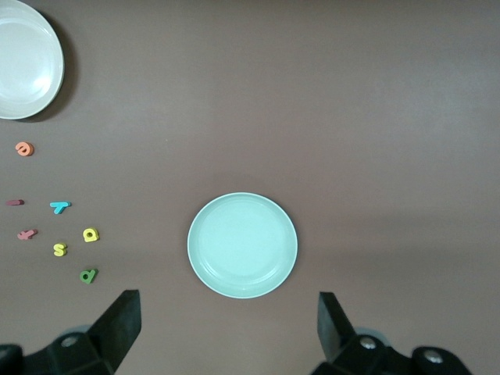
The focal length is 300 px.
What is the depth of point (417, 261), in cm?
55.9
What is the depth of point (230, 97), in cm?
53.6
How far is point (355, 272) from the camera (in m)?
0.567
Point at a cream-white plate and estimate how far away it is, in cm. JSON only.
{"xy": [32, 58], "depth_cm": 53.4}
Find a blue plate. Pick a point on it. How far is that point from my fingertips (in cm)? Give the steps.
Where the fingertips would meet: at (232, 298), depth ≈ 16.4 cm
Blue plate: at (242, 238), depth ≈ 56.2 cm
Forward = object depth − fingertip depth = 56.2 − 16.4 = 39.8 cm
Right of the fingertips ≈ -0.7 cm
Down from the fingertips ≈ 3.3 cm
Straight-line distance = √(forward² + right² + down²) = √(39.8² + (-0.7)² + 3.3²) = 39.9 cm
